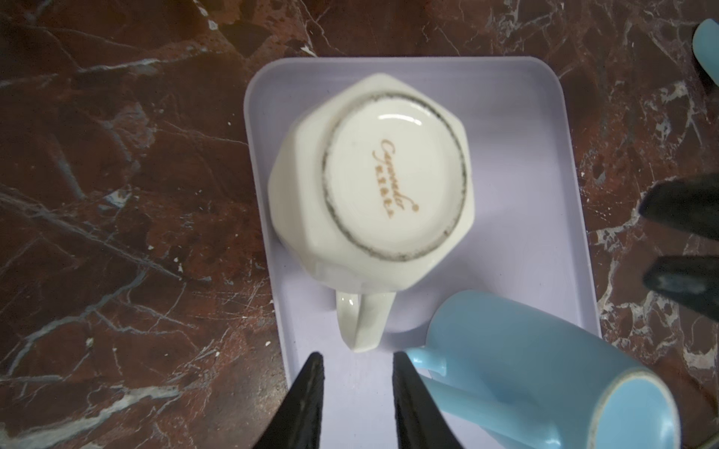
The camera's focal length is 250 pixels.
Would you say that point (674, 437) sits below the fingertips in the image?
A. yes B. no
A.

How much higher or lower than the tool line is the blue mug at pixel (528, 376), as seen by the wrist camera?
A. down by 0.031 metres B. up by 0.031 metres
A.

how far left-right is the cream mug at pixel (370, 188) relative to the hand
right by 0.005 metres

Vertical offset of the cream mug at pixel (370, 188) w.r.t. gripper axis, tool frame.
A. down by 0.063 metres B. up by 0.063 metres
B.

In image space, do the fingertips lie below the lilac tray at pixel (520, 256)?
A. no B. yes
B.

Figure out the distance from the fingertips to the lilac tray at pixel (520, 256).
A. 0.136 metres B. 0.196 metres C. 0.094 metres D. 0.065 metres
B.

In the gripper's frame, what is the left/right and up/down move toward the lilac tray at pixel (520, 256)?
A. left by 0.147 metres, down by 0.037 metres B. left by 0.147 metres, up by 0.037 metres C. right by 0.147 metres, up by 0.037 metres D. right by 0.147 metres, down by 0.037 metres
D.

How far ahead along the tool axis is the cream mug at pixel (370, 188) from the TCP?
0.010 metres

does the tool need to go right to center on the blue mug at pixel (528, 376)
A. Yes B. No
A.

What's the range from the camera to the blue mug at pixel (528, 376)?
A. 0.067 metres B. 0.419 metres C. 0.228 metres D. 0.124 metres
D.

